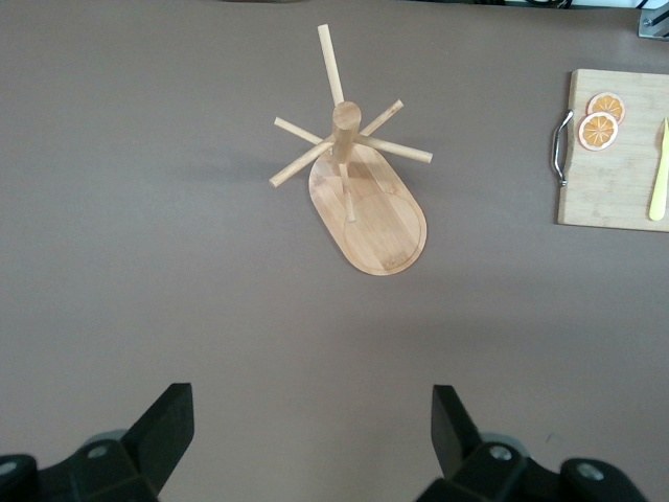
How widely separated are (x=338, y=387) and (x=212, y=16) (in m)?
0.610

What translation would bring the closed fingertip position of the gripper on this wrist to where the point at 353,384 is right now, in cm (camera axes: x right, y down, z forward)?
(3.6, 14.5, 48.6)

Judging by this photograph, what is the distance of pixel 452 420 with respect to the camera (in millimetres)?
122

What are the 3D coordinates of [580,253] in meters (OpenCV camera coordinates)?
(0.391, -0.003, 0.648)

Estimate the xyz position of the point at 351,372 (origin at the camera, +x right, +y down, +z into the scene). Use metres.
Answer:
(0.022, 0.188, 0.649)

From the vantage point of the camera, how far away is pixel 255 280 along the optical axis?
2.092ft

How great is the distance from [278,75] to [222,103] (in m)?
0.097

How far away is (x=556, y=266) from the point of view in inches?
25.52

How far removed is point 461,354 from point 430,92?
417mm

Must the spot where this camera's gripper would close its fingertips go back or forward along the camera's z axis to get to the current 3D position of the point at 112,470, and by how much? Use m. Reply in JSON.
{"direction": "back", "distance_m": 0.067}

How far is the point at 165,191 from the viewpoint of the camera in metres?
0.627

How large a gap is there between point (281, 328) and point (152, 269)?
223 millimetres

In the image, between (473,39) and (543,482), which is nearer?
(543,482)

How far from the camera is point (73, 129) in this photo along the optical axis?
0.618 m

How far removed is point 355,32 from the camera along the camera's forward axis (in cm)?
62.2

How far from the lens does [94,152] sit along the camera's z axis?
0.620 m

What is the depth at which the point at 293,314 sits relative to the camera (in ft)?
2.106

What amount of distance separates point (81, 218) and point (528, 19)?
76.2 cm

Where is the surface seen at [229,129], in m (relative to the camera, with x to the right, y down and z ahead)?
(-0.167, -0.195, 0.624)

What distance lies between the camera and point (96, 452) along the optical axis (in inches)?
4.10

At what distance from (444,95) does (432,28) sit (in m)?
0.104

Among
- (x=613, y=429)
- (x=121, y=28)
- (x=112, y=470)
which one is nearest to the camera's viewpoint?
(x=112, y=470)

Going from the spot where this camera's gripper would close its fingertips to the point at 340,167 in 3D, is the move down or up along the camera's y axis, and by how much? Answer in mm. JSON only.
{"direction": "up", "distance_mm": 177}

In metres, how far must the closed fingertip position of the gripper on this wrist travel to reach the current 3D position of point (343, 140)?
0.276

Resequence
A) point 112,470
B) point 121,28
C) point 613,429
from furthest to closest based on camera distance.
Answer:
point 613,429
point 121,28
point 112,470

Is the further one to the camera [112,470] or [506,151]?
[506,151]
